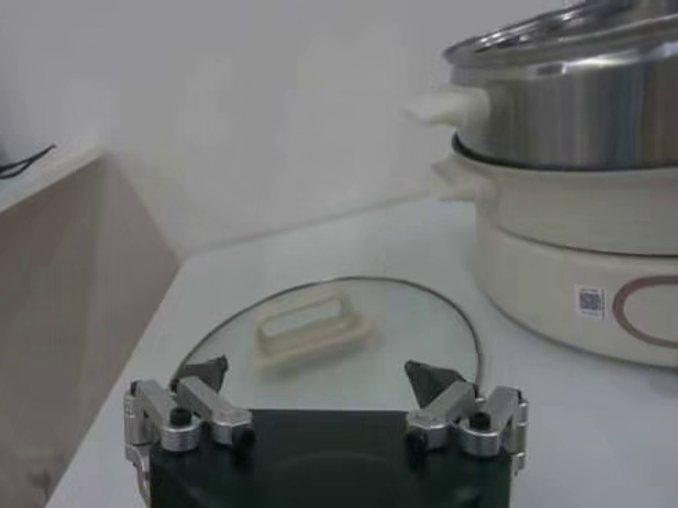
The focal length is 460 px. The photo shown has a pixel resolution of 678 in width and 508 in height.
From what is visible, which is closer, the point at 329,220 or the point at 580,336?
the point at 580,336

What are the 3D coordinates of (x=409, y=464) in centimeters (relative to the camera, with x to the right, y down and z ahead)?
(2.1, 6.4, 14.0)

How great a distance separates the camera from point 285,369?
415mm

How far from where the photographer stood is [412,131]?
66.7 cm

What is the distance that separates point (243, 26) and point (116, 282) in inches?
18.18

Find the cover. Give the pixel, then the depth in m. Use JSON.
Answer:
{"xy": [326, 325], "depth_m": 0.396}

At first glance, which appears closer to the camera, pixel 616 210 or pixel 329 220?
pixel 616 210

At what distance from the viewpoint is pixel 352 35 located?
61.1cm

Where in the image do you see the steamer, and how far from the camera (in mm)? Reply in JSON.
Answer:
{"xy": [609, 235], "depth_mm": 291}

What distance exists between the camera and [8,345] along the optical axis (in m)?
0.796

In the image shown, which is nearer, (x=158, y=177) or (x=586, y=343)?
(x=586, y=343)

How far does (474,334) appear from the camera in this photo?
39.9 centimetres

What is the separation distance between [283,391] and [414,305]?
6.10 inches

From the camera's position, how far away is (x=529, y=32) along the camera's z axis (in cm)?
43.3

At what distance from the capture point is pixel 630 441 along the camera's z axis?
0.285 meters

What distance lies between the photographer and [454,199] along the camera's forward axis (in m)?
0.357

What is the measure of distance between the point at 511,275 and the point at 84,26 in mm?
623

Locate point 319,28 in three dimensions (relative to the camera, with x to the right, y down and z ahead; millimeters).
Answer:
(-27, -301, 605)

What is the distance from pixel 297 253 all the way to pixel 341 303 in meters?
0.247
